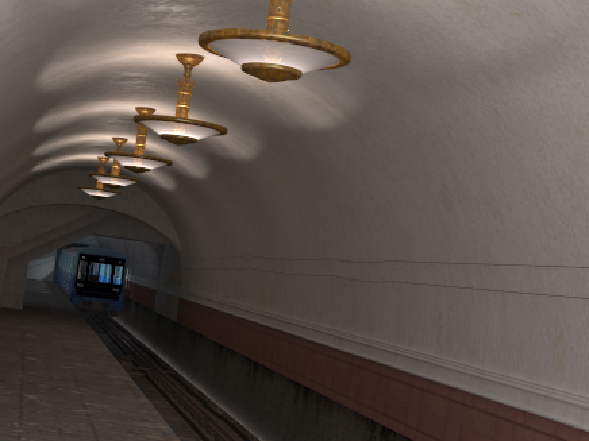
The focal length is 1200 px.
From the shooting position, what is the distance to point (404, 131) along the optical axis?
11369mm

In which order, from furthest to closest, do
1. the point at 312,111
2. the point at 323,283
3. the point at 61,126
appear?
the point at 61,126 > the point at 323,283 > the point at 312,111

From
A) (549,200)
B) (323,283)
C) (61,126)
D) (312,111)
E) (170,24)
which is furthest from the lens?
(61,126)

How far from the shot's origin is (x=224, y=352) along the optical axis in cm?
2513

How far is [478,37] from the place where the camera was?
8.48 meters

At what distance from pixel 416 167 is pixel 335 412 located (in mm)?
5462

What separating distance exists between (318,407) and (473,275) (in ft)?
20.6

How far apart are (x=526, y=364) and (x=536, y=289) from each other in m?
0.70

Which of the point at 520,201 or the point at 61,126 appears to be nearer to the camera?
the point at 520,201

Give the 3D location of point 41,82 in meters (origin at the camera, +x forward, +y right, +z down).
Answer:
(12.55, -2.68, -1.46)

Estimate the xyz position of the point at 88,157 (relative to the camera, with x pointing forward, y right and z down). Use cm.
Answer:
(2681, -465, -144)

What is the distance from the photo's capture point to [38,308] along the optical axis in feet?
116

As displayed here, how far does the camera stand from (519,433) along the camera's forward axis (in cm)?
1028

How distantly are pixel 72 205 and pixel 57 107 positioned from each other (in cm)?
1675

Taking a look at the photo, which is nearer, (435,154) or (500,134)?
(500,134)

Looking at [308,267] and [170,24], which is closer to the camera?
[170,24]

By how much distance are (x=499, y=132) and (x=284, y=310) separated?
10.5 metres

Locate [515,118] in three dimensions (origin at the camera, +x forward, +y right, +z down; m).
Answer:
(9.12, 1.63, -0.76)

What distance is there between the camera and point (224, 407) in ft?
79.5

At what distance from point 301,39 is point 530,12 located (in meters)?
1.45

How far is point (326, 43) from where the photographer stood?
7.50 m

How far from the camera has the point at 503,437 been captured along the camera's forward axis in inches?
417

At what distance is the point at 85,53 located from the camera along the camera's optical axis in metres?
11.7
